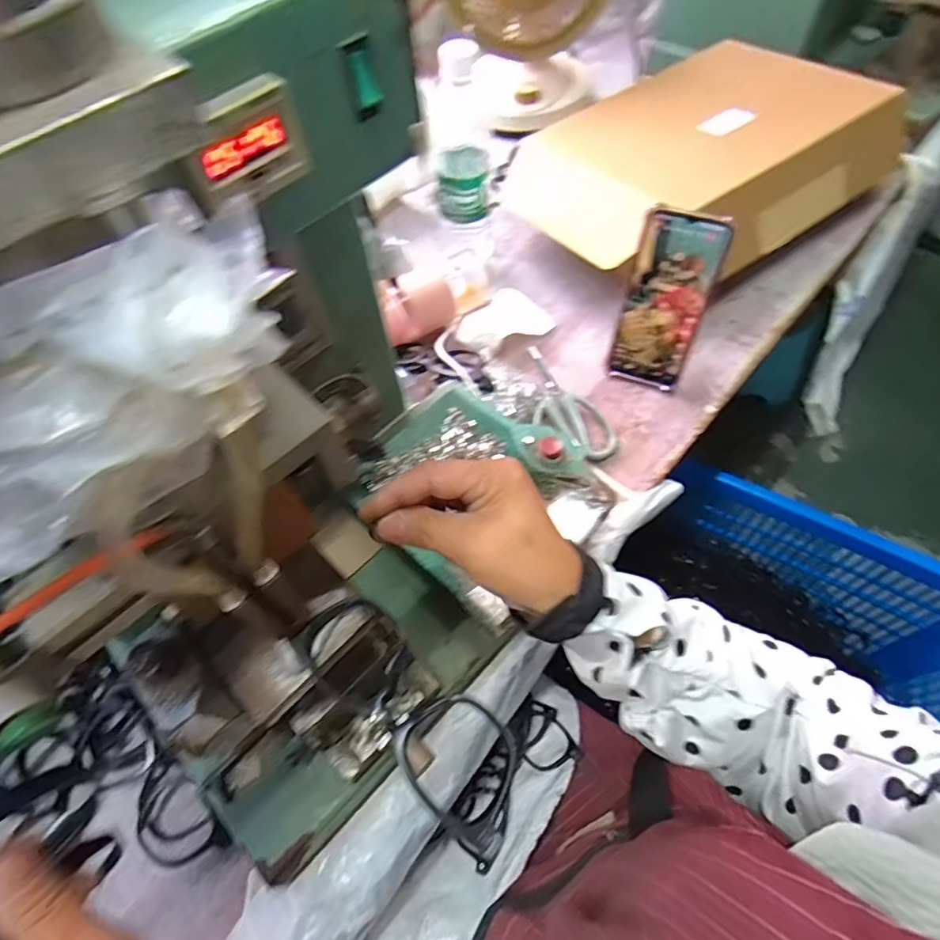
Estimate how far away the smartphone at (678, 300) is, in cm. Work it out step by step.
Opposite edges: (694, 213), (645, 385)
Real span across the view ≈ 17.3 cm
Span in the image = √((694 − 645)² + (385 − 213)²) = 179 px
Focal length ≈ 560 px
Depth = focal length × real span / span in the image = 560 × 17.3 / 179 = 54.1 cm
